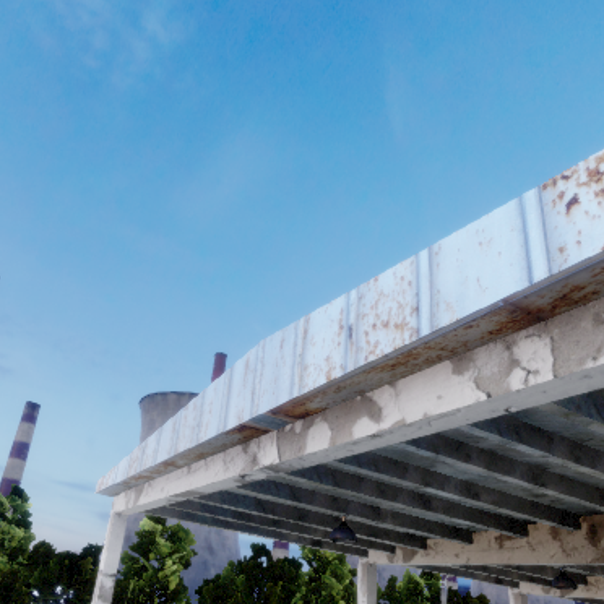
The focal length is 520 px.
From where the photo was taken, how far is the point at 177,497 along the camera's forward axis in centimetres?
789

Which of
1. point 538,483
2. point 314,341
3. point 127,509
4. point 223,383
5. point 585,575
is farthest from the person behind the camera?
point 585,575

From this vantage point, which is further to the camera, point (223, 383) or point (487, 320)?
point (223, 383)

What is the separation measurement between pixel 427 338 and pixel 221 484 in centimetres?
413

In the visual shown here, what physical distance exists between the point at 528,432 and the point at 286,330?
2972 mm

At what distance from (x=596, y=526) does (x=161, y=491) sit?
7640 millimetres

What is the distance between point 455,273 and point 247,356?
303 centimetres

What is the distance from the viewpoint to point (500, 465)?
24.3 feet

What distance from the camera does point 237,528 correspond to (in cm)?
1161

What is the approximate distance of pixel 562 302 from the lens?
3408mm

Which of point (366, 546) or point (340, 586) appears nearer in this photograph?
point (366, 546)

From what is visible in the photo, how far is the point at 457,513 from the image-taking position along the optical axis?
951 cm

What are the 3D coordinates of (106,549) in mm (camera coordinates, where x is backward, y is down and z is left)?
(-9767, 5220, 4097)

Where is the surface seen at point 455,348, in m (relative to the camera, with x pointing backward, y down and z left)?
(-3.95, 0.37, -1.07)

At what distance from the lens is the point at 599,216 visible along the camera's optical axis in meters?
3.10

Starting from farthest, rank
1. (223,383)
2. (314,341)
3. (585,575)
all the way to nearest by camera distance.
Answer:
(585,575) > (223,383) > (314,341)

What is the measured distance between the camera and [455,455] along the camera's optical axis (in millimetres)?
6975

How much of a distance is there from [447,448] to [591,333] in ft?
13.3

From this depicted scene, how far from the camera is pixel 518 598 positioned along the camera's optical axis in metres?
16.0

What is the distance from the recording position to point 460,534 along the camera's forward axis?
436 inches

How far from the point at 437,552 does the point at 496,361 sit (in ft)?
32.3

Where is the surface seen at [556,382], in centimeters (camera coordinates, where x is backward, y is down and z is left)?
(-340, 53, -150)

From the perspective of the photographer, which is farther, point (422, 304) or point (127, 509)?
point (127, 509)
